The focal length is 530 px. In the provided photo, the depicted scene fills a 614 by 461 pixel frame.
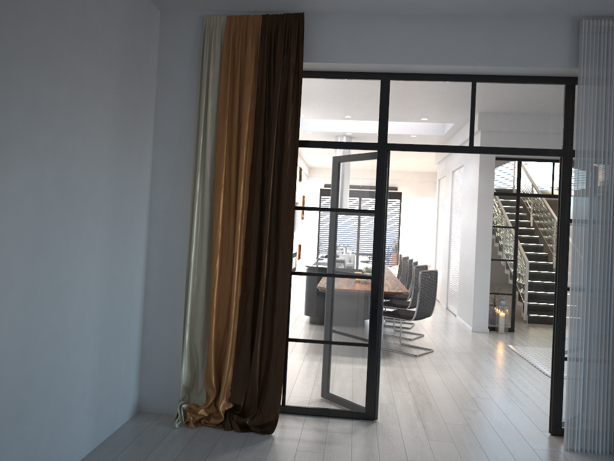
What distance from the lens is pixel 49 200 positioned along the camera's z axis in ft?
9.02

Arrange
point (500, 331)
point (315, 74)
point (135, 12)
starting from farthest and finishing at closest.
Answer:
point (500, 331)
point (315, 74)
point (135, 12)

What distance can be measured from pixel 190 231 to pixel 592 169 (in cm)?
293

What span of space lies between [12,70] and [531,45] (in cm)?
335

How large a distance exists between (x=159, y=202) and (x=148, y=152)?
38cm

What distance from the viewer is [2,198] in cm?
238

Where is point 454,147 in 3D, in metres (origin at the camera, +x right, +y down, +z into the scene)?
(1.14, -0.53, 4.09)

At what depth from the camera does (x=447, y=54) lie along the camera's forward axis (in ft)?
12.8

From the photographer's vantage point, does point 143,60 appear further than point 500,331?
No

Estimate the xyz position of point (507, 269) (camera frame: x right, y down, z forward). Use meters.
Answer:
(3.13, 0.82, 8.28)

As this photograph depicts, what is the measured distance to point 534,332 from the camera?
827cm

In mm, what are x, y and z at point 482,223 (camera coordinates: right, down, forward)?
(2688, 108, 8145)

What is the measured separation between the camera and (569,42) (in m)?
3.83

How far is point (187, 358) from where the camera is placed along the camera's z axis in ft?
12.8

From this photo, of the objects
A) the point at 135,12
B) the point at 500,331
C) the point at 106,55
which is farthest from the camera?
the point at 500,331

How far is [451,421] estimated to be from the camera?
4188 mm

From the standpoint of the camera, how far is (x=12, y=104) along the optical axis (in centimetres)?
242

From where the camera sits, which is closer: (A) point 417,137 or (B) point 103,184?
(B) point 103,184

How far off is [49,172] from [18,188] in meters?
0.27

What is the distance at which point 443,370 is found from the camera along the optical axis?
18.8 ft

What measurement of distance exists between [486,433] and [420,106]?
2517 mm

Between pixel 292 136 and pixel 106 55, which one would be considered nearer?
pixel 106 55

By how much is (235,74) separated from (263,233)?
121cm
